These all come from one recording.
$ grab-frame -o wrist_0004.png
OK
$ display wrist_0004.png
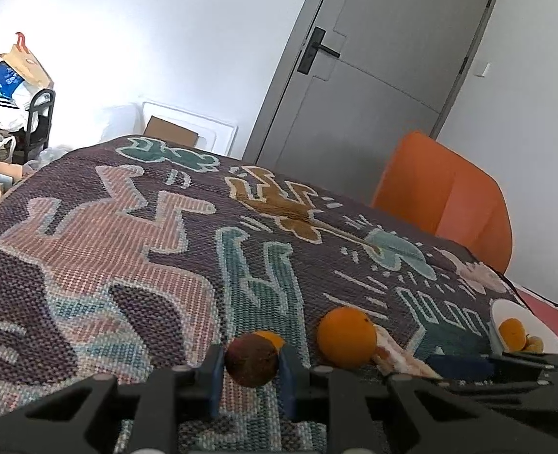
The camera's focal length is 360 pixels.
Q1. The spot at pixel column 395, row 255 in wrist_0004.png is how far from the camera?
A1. 1.4 feet.

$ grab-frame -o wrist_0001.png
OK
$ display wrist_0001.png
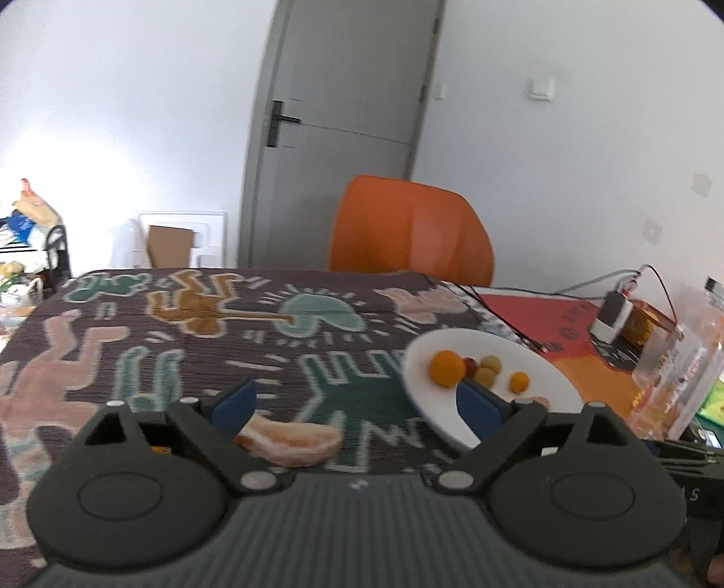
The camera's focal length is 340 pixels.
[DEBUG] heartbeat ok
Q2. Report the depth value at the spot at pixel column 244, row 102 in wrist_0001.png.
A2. 4.4 feet.

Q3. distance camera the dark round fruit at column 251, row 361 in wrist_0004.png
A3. 0.4 feet.

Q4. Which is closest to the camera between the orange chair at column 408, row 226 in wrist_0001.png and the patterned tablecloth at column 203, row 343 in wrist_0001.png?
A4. The patterned tablecloth.

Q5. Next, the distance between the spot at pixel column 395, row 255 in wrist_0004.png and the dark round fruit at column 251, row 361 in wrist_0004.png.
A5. 1.1 feet.

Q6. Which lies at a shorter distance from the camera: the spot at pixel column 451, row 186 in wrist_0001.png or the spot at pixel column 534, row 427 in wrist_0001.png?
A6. The spot at pixel column 534, row 427 in wrist_0001.png.

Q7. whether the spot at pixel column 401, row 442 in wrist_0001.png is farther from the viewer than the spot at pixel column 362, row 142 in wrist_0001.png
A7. No.

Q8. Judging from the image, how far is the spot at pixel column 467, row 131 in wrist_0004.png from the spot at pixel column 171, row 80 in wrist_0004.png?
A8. 4.6 feet.

